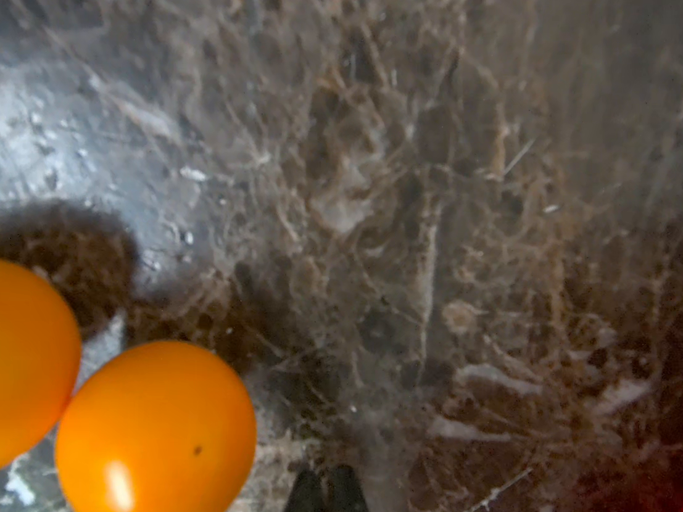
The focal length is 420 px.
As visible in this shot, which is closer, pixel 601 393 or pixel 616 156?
pixel 616 156

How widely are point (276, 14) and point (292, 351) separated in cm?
6.2

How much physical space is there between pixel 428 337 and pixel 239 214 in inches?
1.93

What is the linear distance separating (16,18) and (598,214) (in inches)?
4.30

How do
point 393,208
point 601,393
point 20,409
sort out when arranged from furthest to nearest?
point 601,393 → point 393,208 → point 20,409

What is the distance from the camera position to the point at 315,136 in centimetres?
7.4

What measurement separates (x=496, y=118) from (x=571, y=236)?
31 mm

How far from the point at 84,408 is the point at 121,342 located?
0.81 inches

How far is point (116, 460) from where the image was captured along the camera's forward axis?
0.204 ft

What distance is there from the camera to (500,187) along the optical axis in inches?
3.26

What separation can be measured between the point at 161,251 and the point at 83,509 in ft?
0.14

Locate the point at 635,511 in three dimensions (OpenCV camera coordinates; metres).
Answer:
(0.091, 0.074, 0.133)

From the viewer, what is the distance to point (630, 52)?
76 millimetres

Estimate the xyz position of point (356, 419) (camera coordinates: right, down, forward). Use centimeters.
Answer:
(0.4, 3.7, 10.2)

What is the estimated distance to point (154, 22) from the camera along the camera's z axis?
0.208ft

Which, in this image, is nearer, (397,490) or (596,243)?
(596,243)

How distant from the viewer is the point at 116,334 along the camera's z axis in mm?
84

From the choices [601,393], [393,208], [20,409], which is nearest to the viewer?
[20,409]

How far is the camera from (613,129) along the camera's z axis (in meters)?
0.08

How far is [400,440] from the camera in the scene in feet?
0.35

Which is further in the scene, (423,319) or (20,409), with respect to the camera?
(423,319)

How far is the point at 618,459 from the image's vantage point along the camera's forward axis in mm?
122

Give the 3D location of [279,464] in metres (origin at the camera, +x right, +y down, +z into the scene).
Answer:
(-0.016, 0.049, 0.105)
